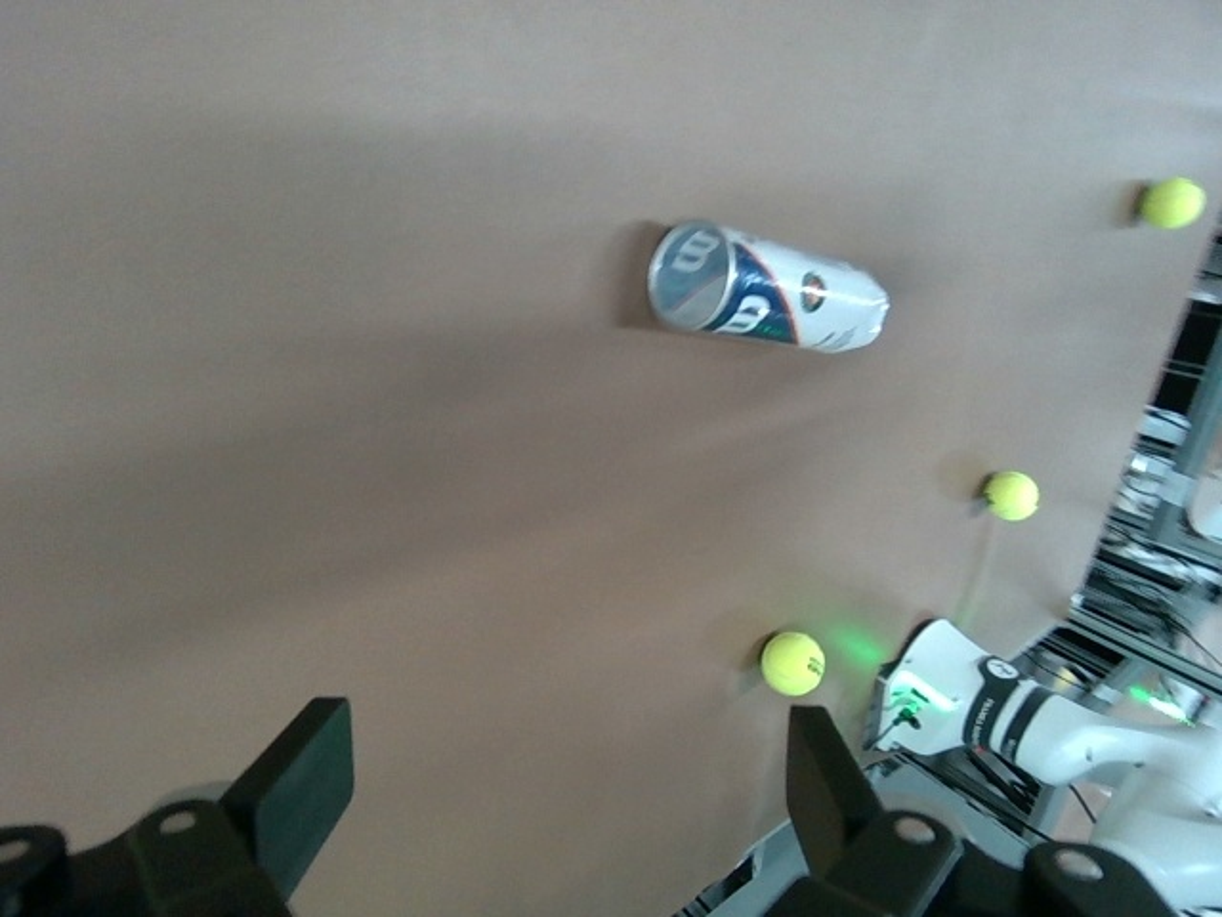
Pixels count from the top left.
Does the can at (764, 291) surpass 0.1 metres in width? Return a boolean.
False
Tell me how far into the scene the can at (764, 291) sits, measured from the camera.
Roughly 0.508 metres
